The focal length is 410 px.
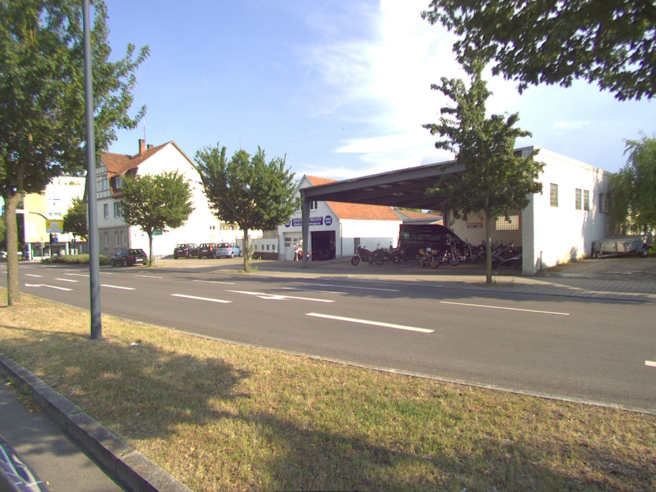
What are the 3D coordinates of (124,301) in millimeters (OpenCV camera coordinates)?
(-5759, 1509, 11510)

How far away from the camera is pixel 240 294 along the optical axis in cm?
1332

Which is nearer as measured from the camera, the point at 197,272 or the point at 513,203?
the point at 513,203

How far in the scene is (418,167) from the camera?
20.0m

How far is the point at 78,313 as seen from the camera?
28.1ft

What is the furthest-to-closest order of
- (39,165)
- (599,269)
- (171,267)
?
1. (171,267)
2. (599,269)
3. (39,165)

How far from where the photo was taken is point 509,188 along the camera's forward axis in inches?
533

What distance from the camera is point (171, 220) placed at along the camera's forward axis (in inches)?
1181

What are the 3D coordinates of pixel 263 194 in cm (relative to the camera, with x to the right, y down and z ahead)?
(-350, -267, 2202)

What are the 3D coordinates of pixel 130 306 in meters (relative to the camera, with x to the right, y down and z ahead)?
(-5.14, 1.51, 10.61)

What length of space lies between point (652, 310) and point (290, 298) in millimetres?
8814

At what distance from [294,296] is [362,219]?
27517 mm

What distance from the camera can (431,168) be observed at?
19.8 m

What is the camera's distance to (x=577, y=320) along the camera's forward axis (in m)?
8.09

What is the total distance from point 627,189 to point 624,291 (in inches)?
512

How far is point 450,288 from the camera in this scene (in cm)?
1424

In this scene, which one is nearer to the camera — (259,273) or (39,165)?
(39,165)

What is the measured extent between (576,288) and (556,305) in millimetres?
3743

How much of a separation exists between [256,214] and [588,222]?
17751mm

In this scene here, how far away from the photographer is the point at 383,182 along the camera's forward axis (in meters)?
21.6

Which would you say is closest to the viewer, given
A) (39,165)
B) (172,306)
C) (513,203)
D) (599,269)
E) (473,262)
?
(39,165)

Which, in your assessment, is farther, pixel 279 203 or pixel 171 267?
pixel 171 267

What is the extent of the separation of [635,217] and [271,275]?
64.6ft
